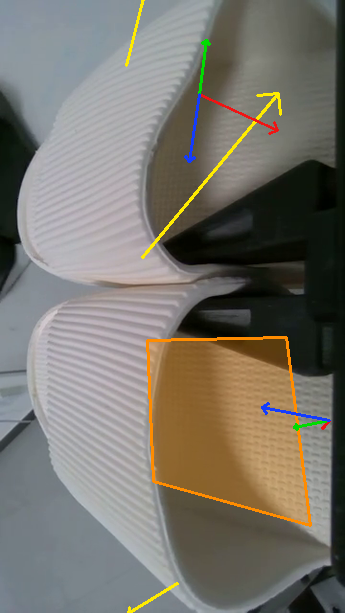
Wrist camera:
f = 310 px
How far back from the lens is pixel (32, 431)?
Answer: Approximately 1061 millimetres.
